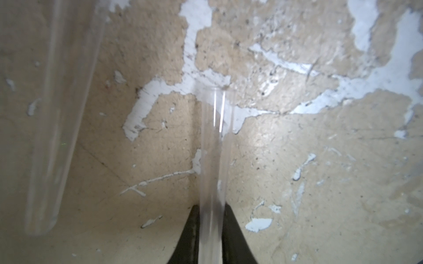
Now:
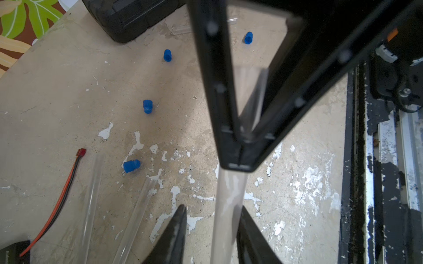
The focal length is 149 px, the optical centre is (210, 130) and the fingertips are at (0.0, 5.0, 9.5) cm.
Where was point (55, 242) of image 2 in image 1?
out of view
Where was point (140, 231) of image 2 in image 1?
[96, 111]
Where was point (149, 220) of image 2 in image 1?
[115, 89]
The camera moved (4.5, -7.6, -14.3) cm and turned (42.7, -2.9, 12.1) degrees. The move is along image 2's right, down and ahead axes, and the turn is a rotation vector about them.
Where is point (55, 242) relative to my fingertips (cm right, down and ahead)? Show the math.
Same point in image 1: out of view, so can't triangulate
Depth by eye ~ 20.5 cm
Right of the camera ~ -21.5 cm
Down from the camera ~ 14.7 cm
Offset = (right, down, depth) - fingertips = (-21.5, 14.7, 20.5) - (0.0, 5.0, 9.5) = (-21.5, 9.7, 11.0) cm
Between the fingers? no
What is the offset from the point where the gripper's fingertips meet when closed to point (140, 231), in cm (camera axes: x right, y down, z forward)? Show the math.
Same point in image 1: (96, 111)
Lens distortion: small
With the camera's turn undone = (96, 111) rotated by (-42.7, 2.9, -12.1) degrees = (89, 267)
Shift in x = 89 - 140 = -51 px
Pixels from centre = 89 - 210 = -121 px
Depth = (focal length * move right - pixels from centre * move ahead) / shift = (149 * 4.5 - (-121) * (-14.3)) / (-51) = (670.5 - 1730.3) / (-51) = -1059.8 / (-51) = 20.8 cm
Right of the camera ~ -9.8 cm
Down from the camera ~ 13.4 cm
Offset = (right, down, depth) - fingertips = (-9.8, 13.4, 20.8) - (0.0, 5.0, 9.5) = (-9.8, 8.4, 11.3) cm
Between the fingers? no
